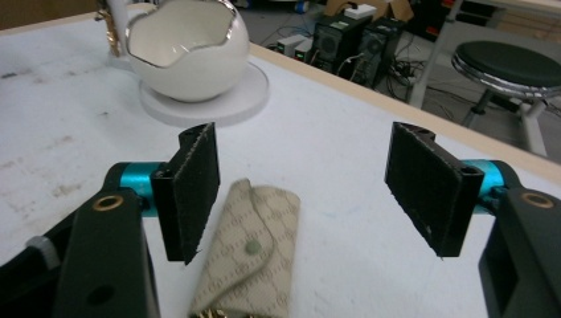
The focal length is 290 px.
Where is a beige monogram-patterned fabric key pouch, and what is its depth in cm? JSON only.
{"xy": [246, 277], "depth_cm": 18.1}
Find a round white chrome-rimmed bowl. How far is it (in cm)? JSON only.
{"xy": [188, 39], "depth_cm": 37.1}
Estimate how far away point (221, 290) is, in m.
0.17
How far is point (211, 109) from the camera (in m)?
0.33
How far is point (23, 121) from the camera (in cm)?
31.5
